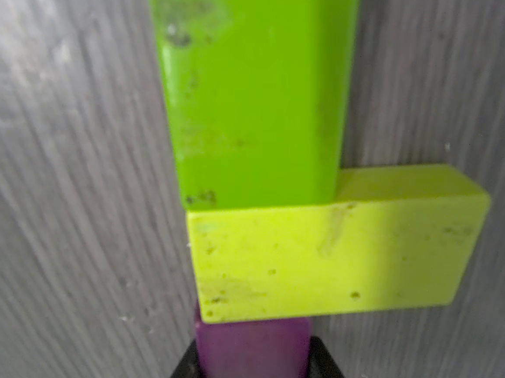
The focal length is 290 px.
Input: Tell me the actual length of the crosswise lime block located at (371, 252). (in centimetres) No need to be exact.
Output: The estimated length of the crosswise lime block located at (371, 252) is 6cm.
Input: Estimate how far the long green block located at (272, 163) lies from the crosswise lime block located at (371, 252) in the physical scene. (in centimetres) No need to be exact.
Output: Going straight from the crosswise lime block located at (371, 252) to the long green block located at (272, 163) covers 3cm.
